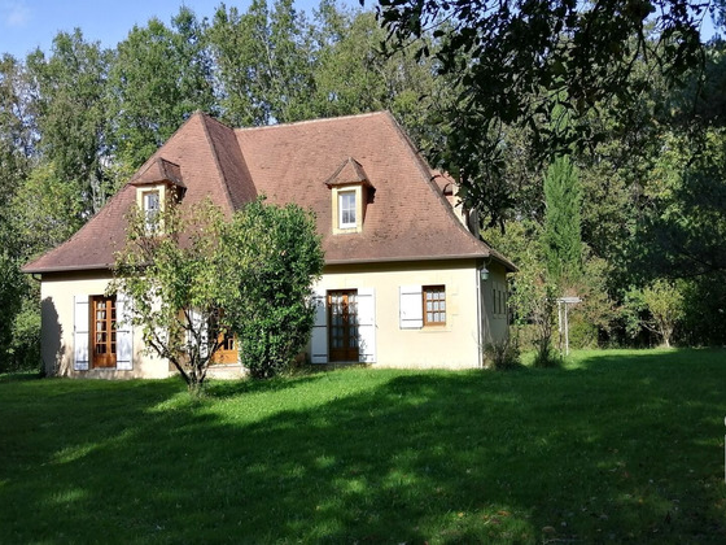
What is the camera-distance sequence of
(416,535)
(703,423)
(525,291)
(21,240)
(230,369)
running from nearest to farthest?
(416,535) < (703,423) < (230,369) < (525,291) < (21,240)

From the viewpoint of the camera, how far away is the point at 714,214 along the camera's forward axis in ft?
35.3

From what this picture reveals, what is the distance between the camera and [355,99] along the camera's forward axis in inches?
1157

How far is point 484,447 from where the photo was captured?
23.5ft

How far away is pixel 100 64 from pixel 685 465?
35.2 meters

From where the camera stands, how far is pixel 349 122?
19840mm

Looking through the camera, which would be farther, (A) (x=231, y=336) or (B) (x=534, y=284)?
(B) (x=534, y=284)

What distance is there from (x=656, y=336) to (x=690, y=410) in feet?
68.4

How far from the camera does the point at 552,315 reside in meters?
18.0

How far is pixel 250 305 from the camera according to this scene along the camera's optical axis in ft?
40.1

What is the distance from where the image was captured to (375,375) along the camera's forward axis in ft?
43.0

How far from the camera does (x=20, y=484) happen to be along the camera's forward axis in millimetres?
6673

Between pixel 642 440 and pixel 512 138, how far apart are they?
2467 cm

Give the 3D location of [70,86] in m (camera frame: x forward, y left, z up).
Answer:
(34.03, 14.45, 9.19)

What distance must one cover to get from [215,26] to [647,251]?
26367mm

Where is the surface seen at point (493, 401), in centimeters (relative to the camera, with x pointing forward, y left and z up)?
(963, -179, -178)

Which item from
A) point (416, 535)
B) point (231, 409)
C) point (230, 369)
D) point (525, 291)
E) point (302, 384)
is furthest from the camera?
point (525, 291)

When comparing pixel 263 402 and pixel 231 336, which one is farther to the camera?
pixel 231 336

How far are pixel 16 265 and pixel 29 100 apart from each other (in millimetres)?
18447

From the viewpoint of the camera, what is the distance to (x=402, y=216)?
55.2 ft

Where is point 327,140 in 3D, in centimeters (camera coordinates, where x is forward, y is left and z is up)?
(1962, 101, 372)

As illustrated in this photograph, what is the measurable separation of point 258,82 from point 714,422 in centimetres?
2841

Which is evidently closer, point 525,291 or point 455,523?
point 455,523
